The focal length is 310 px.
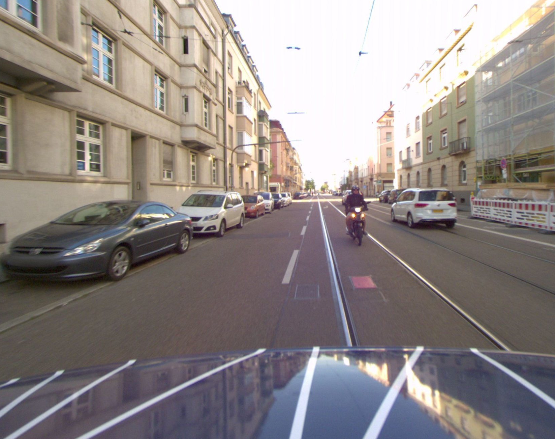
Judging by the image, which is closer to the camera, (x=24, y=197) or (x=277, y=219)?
(x=24, y=197)

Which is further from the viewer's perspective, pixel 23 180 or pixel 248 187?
pixel 248 187

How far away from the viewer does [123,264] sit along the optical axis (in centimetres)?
627

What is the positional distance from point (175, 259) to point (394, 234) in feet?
24.8

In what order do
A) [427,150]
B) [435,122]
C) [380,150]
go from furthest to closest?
[380,150] > [427,150] > [435,122]

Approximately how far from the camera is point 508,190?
13.2 m

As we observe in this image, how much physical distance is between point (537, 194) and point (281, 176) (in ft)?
177

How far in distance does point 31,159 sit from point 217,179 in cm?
1512

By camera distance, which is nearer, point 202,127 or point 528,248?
point 528,248

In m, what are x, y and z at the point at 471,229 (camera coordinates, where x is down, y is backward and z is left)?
(0.45, -11.76, -8.02)

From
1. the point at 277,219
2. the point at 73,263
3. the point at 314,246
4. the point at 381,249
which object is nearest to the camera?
the point at 73,263

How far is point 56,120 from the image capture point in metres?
9.52

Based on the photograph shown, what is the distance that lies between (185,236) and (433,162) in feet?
98.0

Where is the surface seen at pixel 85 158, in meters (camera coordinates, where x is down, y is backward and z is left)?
(-2.43, -12.89, 7.35)

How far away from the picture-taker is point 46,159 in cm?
929

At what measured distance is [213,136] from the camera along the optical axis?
65.4 ft

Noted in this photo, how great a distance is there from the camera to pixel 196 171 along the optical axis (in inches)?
785

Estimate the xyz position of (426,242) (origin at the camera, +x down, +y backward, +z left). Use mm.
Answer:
(719, -9387, -4811)

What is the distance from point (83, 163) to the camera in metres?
10.8

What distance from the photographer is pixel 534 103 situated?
1566cm

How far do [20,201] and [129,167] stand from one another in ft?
14.8

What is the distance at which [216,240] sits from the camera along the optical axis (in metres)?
11.7

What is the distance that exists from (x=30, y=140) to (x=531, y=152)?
19.7 m
